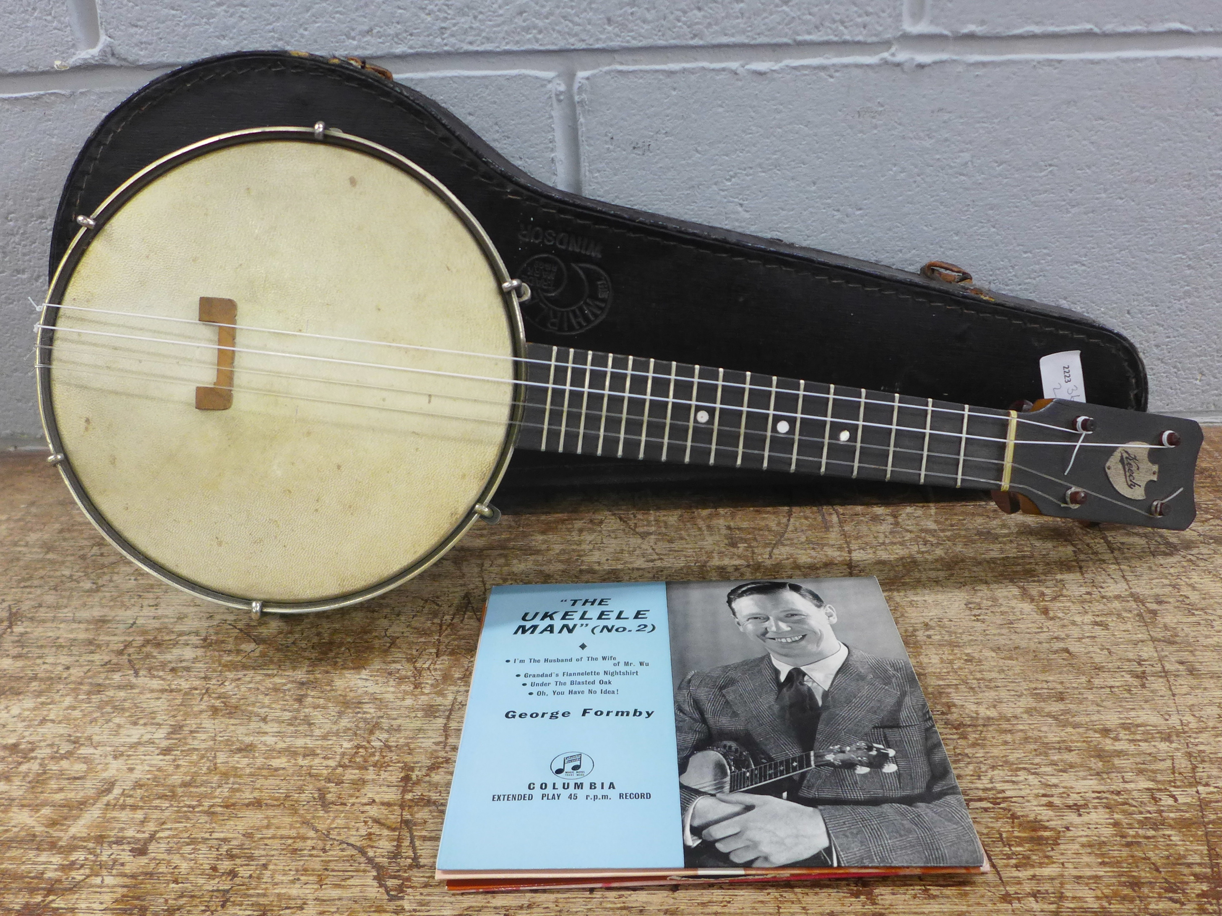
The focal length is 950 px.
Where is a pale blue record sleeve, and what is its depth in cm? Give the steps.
Location: (567, 734)
Opposite edges: (545, 868), (594, 585)
Span in pixels = √((594 − 545)² + (868 − 585)²) = 287 px
Real span ≈ 10.5 cm
Distance = focal length × real span / span in pixels = 950 × 10.5 / 287 = 34.8 cm
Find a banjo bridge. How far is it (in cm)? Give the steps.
Location: (222, 353)
Opposite edges: (217, 409), (221, 299)
Span in pixels = √((221 − 217)² + (409 − 299)²) = 110 px
Real span ≈ 4.4 cm
Distance = focal length × real span / span in pixels = 950 × 4.4 / 110 = 38.0 cm
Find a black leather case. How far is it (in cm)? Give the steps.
Location: (629, 264)
Opposite edges: (116, 110), (1143, 403)
Span in pixels = √((1143 − 116)² + (403 − 110)²) = 1068 px
Real span ≈ 50.7 cm
Distance = focal length × real span / span in pixels = 950 × 50.7 / 1068 = 45.1 cm
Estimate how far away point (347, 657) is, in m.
0.397
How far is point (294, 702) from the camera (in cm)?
37.5
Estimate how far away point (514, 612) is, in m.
0.413
